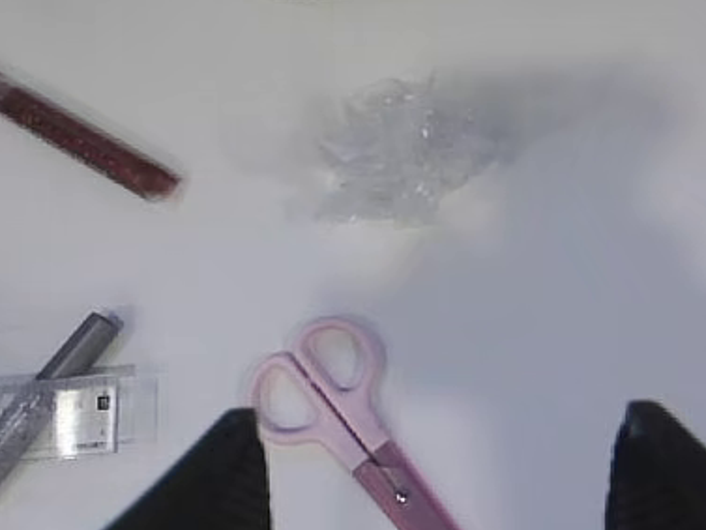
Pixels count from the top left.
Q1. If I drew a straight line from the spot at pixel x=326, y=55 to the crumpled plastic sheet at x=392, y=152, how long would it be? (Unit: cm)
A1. 5.3 cm

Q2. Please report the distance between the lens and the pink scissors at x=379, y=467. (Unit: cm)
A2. 33.7 cm

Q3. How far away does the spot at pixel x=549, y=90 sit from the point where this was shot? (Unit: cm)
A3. 36.3 cm

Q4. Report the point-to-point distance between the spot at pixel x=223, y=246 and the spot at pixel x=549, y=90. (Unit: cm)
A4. 14.5 cm

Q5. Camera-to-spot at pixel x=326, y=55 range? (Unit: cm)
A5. 38.7 cm

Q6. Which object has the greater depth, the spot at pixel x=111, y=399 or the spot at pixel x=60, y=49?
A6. the spot at pixel x=60, y=49

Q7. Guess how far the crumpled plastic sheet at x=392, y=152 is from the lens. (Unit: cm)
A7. 37.0 cm

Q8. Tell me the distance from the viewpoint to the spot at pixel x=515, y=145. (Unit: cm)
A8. 36.0 cm

